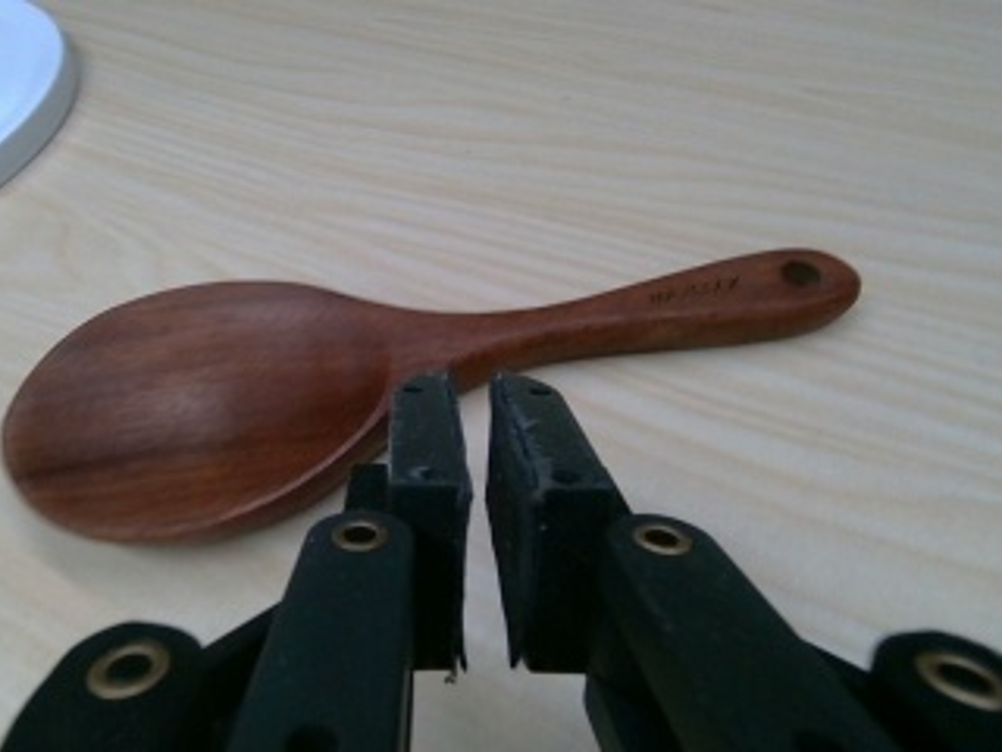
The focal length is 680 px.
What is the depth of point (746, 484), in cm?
15.3
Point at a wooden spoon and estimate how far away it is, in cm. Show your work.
Location: (195, 418)
Edge pixels: (8, 459), (829, 254)
Size in pixels = √((829 - 8)² + (459 - 254)²) = 846 px
True size ≈ 21.0 cm
Distance from the camera = focal length × true size / size in pixels = 680 × 21.0 / 846 = 16.9 cm
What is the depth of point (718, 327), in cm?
17.2
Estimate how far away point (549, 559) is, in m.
0.075
